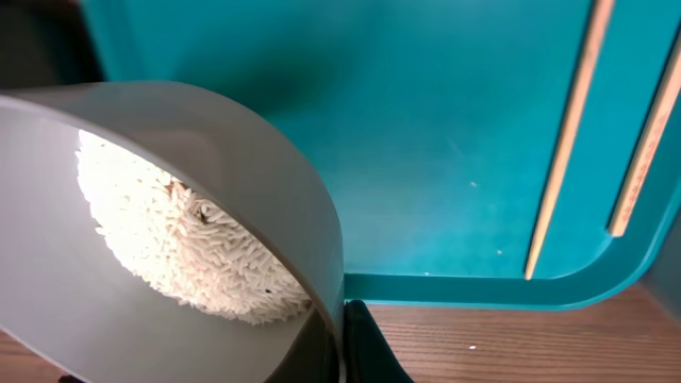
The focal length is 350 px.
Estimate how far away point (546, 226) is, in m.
0.209
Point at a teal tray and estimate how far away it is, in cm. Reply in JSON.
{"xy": [410, 88], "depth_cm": 18.4}
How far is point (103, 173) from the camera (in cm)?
11.4
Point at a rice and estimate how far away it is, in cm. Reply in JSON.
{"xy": [176, 239], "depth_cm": 12.1}
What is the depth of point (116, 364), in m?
0.124
